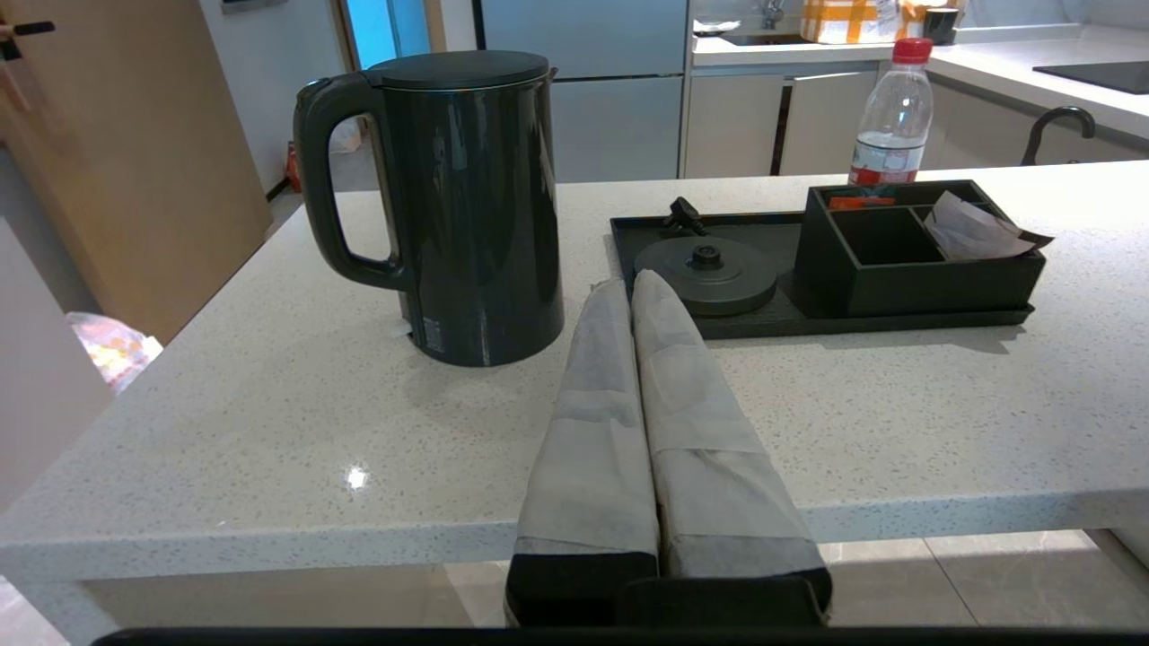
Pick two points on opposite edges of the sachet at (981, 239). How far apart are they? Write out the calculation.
Real span ~ 4.2 cm
Opposite edges: (972, 259), (994, 215)
Apparent span = sqrt((994 - 972)**2 + (259 - 215)**2) = 49 px
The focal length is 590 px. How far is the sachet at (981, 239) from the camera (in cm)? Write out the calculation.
Distance = focal length * real span / apparent span = 590 * 4.2 / 49 = 50.6 cm
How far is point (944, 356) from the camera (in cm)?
49.0
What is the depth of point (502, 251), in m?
0.44
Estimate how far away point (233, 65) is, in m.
2.82
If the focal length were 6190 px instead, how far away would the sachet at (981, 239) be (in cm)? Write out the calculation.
Distance = focal length * real span / apparent span = 6190 * 4.2 / 49 = 530.6 cm
